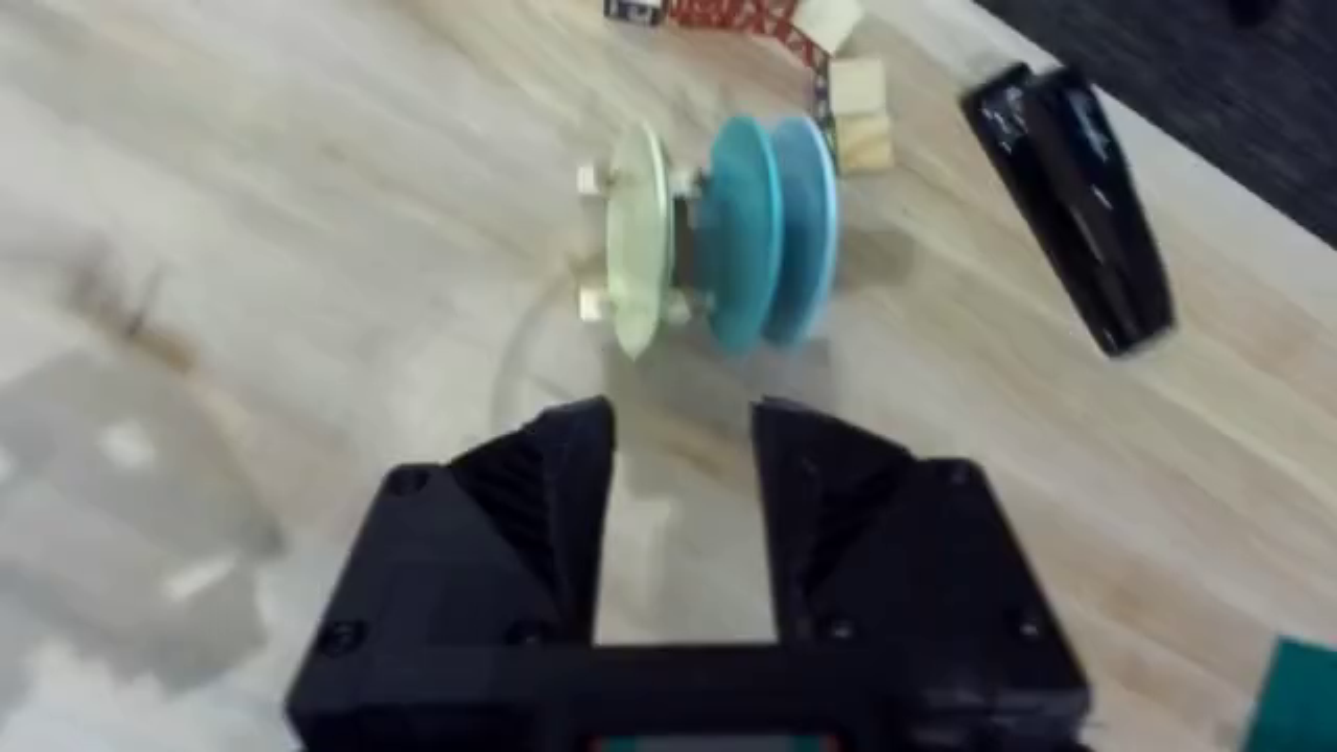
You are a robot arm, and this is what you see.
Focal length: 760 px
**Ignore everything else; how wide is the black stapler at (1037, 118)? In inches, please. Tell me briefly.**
A grasp on the black stapler at (1037, 118) requires a jaw opening of about 2.3 inches.

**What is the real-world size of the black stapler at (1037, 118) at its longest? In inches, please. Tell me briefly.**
The length of the black stapler at (1037, 118) is about 6.7 inches.

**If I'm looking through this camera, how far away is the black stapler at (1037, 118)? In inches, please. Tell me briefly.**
The range from the camera to the black stapler at (1037, 118) is 15.8 inches.

